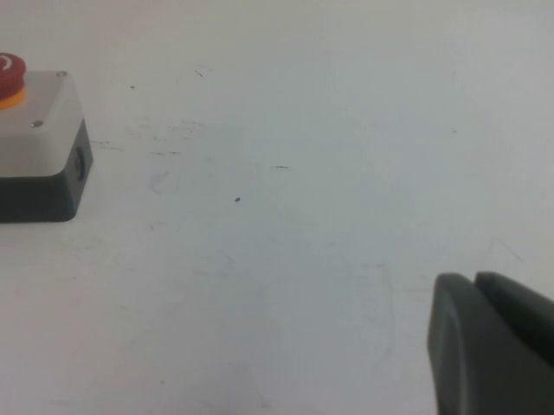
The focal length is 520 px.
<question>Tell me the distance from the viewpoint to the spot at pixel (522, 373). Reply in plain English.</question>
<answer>Somewhere near 0.048 m.</answer>
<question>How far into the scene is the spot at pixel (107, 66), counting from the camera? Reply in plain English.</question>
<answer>Approximately 0.488 m.</answer>
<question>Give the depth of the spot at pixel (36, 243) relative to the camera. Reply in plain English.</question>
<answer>0.312 m.</answer>
